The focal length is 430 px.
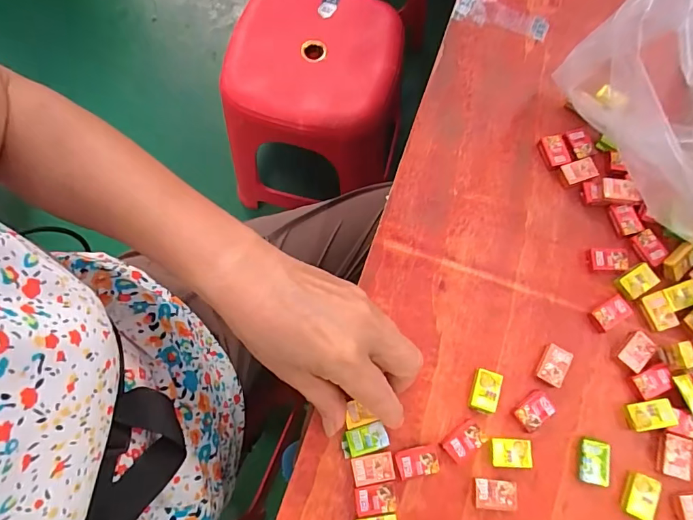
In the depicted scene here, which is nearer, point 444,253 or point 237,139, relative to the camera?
point 444,253

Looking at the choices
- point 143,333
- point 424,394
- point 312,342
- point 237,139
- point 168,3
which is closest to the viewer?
point 312,342

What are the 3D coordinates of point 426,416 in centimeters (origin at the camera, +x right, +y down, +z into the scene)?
(5.3, 10.5, 28.8)

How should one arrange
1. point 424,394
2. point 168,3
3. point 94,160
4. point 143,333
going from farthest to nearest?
point 168,3
point 143,333
point 424,394
point 94,160

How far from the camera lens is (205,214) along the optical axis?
0.847 feet

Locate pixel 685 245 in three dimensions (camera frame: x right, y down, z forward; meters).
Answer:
(0.242, -0.010, 0.308)

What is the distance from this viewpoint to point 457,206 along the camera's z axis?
12.93 inches

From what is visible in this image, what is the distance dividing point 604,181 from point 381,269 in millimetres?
178

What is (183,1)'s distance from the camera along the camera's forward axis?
45.06 inches

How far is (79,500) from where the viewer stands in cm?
21.6

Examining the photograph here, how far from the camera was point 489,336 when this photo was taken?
0.302m

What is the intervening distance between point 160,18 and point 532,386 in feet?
4.193

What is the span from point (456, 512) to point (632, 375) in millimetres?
150

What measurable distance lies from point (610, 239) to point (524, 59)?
16.7 cm

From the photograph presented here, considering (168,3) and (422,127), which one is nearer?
(422,127)

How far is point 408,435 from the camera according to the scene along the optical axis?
285 mm

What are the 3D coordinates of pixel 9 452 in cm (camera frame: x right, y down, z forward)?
(-14.3, 8.2, 18.3)

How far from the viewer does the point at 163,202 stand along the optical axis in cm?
25.6

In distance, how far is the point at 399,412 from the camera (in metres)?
0.261

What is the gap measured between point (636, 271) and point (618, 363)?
0.067 m

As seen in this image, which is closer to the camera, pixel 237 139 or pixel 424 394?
pixel 424 394

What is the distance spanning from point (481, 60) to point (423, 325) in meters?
0.232

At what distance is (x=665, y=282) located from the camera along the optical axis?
30.9cm
